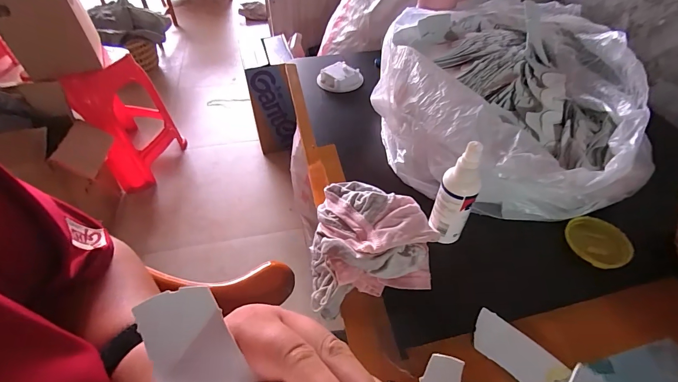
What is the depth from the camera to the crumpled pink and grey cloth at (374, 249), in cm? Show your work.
Opposite edges: (334, 183), (334, 318)
Actual size across the view ≈ 14.5 cm
Size in pixels = 318 - 183 = 135 px
Focal length ≈ 340 px
Depth = focal length × actual size / size in pixels = 340 × 14.5 / 135 = 36.5 cm
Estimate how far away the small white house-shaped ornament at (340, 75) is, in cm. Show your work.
Opposite edges: (316, 78), (363, 78)
Actual size across the view ≈ 8.7 cm
Size in pixels = 363 - 316 = 47 px
Depth = focal length × actual size / size in pixels = 340 × 8.7 / 47 = 62.9 cm
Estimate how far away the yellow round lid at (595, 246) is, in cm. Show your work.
Opposite edges: (567, 223), (629, 261)
Actual size across the view ≈ 8.2 cm
Size in pixels = √((629 - 567)² + (261 - 223)²) = 73 px
Depth = focal length × actual size / size in pixels = 340 × 8.2 / 73 = 38.2 cm
